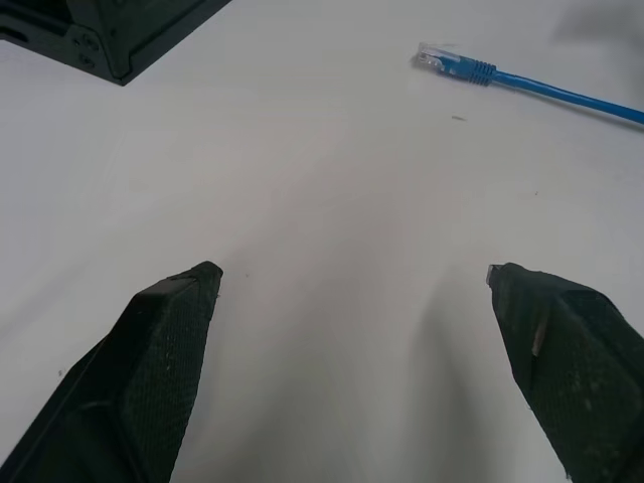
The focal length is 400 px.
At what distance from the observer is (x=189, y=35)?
0.203 m

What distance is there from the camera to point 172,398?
0.071 metres

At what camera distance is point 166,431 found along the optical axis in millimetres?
68

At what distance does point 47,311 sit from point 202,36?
158mm

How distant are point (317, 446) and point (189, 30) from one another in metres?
0.203

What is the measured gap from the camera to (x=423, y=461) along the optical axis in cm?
10.3

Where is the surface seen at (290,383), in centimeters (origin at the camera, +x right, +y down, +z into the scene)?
(-0.9, 3.9, 11.0)

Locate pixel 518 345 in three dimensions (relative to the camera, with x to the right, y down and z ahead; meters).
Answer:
(0.042, 0.022, 0.084)

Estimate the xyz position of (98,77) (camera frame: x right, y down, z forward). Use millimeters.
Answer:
(-101, -76, 176)

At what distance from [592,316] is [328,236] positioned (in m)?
0.087

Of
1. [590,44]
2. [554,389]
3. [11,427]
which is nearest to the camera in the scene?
[554,389]

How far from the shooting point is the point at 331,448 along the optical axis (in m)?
0.103

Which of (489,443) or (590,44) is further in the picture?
(590,44)

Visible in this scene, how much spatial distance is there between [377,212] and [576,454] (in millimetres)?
98

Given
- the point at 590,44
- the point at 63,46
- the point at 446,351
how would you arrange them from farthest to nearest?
the point at 590,44 → the point at 63,46 → the point at 446,351

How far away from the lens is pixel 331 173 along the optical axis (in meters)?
0.158

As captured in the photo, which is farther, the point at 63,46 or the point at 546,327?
the point at 63,46

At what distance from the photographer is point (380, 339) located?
0.399 ft

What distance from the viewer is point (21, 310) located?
0.372ft

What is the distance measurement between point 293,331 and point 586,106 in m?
0.188

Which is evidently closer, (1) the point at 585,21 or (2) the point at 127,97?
(2) the point at 127,97

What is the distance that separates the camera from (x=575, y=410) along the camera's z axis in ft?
0.219

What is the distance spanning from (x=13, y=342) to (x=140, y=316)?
0.223 feet
